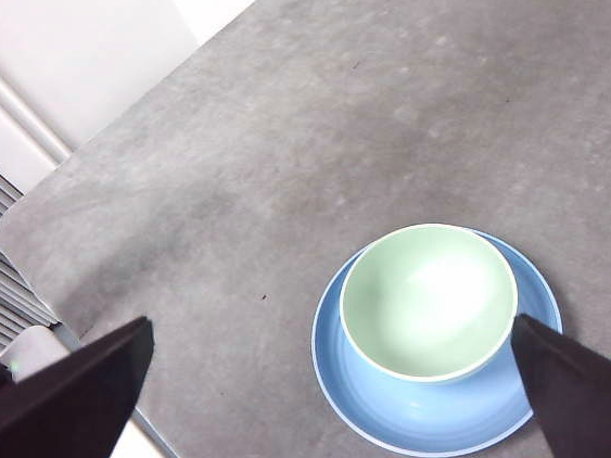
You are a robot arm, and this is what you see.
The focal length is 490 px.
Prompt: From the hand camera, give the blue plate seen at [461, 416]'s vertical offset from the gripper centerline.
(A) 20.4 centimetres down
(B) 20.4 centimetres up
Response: A

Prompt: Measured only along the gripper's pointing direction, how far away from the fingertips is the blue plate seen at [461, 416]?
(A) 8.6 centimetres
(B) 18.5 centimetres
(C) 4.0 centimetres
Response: B

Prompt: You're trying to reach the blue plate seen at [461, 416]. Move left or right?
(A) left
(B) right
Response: B

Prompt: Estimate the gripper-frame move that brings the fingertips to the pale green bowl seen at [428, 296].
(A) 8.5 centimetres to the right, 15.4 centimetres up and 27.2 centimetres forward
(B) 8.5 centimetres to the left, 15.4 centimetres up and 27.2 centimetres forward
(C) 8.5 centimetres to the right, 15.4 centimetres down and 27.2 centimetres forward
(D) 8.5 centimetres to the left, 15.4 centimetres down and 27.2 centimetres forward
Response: C

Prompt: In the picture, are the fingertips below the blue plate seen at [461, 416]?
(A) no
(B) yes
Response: A

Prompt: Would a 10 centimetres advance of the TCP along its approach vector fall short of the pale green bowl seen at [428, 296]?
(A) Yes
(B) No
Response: A

